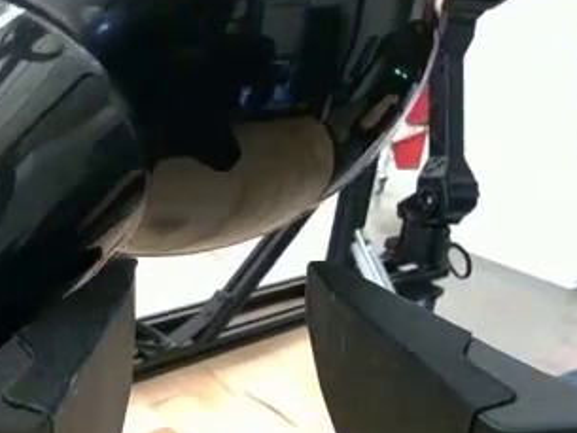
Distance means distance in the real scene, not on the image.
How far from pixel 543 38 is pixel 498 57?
21.5cm

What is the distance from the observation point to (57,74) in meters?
0.082

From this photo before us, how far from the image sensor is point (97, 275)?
94mm

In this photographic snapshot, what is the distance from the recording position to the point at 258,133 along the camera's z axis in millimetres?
98

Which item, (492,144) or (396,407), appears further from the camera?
(492,144)

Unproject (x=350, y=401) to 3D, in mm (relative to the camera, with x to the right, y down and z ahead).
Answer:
(8, 26, 91)

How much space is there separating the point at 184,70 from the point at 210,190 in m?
0.021

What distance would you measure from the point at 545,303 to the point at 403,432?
3.286 meters

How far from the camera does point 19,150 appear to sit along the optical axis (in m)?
0.077

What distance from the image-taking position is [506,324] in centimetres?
280.2

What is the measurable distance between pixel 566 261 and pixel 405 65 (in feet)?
12.006

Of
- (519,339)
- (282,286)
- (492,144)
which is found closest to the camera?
(282,286)

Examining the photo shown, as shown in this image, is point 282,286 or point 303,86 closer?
point 303,86

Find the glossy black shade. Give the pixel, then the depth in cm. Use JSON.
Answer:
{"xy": [188, 48], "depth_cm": 8.9}

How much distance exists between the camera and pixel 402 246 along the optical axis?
95.3 cm

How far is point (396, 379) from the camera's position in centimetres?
7.8

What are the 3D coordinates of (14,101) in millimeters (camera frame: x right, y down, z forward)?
(-37, -16, 78)

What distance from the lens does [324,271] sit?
0.103m
